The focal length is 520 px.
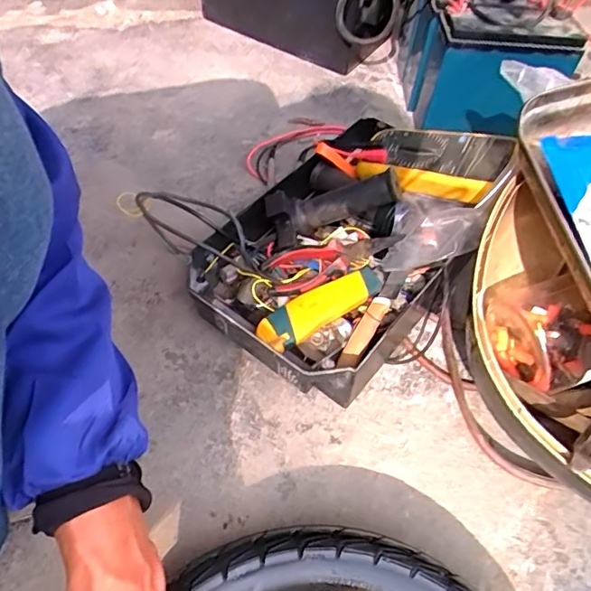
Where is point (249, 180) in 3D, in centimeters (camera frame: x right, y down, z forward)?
(-6.1, -15.4, 69.2)

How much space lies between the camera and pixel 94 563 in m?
0.29

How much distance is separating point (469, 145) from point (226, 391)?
37.6cm

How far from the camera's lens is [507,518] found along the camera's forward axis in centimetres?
46.2

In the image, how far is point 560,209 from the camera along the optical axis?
39.7 cm

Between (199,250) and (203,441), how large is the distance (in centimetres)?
18.7

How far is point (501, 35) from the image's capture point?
675mm

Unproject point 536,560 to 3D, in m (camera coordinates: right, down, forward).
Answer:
(0.205, 0.226, 0.442)

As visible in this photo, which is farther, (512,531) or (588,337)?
(588,337)

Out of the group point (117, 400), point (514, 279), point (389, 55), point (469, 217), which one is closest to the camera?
point (117, 400)

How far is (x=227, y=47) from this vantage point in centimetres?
86.7

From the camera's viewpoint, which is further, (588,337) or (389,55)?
(389,55)

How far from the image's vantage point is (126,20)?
920 millimetres

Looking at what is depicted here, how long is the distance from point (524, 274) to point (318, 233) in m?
0.23

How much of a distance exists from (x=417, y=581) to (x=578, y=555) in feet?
0.59

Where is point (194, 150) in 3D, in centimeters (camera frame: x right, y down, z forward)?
(-13.9, -20.0, 71.7)

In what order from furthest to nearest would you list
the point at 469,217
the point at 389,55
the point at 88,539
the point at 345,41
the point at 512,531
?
the point at 389,55 > the point at 345,41 > the point at 469,217 > the point at 512,531 > the point at 88,539

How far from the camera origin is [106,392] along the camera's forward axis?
0.32 metres

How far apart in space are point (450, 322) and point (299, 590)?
1.041 ft

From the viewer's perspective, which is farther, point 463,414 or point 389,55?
point 389,55

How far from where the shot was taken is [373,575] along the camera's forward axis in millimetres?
364

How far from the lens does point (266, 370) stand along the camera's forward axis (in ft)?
1.75

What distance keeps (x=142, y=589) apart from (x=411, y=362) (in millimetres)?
330
